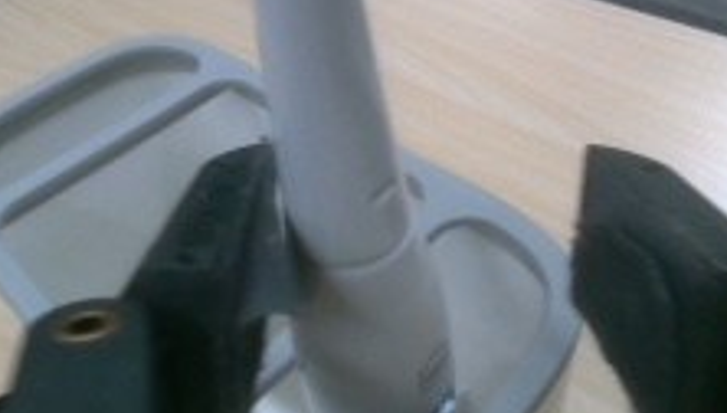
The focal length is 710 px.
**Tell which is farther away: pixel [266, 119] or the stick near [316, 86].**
pixel [266, 119]

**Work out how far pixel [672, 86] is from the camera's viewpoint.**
roughly 341 millimeters

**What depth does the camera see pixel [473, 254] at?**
roughly 144 millimeters

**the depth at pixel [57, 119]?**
roughly 189 millimeters

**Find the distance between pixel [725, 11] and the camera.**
roughly 1621 millimeters

